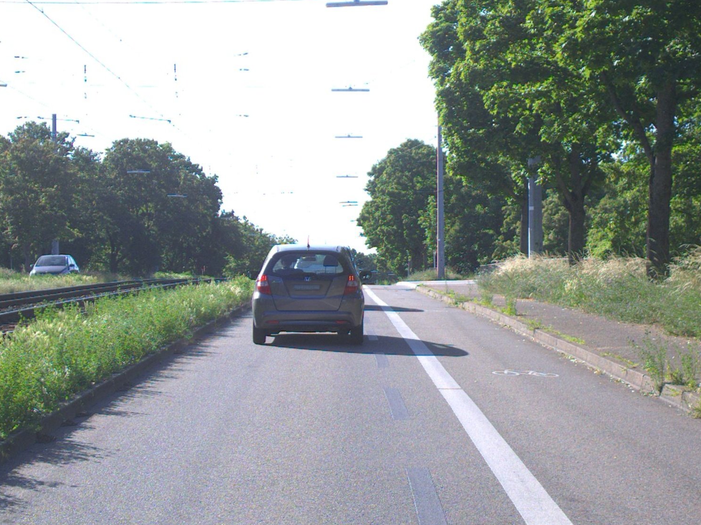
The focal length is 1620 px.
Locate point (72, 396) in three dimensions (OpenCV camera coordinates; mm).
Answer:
(-2394, 1151, 14022)

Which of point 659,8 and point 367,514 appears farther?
point 659,8

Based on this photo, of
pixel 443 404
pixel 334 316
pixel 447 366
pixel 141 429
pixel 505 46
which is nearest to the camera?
pixel 141 429

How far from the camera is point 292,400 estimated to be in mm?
15230

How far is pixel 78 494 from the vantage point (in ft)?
31.5

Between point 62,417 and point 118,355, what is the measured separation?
377 cm

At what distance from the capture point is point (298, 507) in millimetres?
9210

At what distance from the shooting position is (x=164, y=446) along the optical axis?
1189 centimetres

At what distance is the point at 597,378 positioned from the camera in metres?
18.6

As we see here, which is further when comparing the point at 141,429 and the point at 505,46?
the point at 505,46

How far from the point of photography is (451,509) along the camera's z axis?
9.11 m

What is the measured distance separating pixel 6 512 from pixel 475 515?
259 centimetres

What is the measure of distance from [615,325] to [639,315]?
124 cm

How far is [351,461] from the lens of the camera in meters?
11.0

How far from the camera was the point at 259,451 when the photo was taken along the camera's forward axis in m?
11.6

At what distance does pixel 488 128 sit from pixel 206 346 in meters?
22.4

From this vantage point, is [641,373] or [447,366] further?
[447,366]

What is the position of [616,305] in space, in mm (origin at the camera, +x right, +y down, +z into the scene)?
(5105, 820, 31023)

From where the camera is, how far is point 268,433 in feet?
41.2

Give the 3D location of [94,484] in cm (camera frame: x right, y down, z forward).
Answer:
(-158, 136, 1004)

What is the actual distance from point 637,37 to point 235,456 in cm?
1302

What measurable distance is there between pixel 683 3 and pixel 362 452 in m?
12.0

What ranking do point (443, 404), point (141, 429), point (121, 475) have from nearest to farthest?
point (121, 475) < point (141, 429) < point (443, 404)
